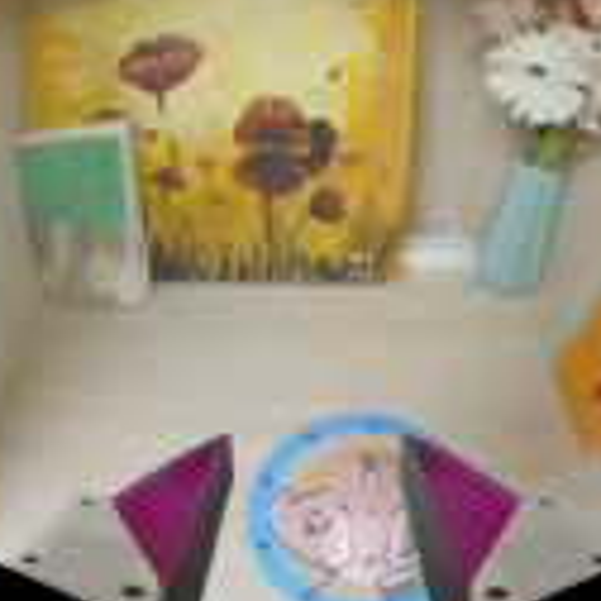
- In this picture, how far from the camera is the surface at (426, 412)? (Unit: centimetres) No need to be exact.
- roughly 43 cm
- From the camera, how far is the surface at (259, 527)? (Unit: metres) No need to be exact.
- roughly 0.34 m
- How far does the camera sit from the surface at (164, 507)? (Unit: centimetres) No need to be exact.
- roughly 10 cm
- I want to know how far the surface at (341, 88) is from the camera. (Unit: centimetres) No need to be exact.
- roughly 41 cm
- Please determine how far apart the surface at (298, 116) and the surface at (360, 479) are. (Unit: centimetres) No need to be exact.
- roughly 38 cm
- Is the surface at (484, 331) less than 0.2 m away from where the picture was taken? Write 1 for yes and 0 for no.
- 0
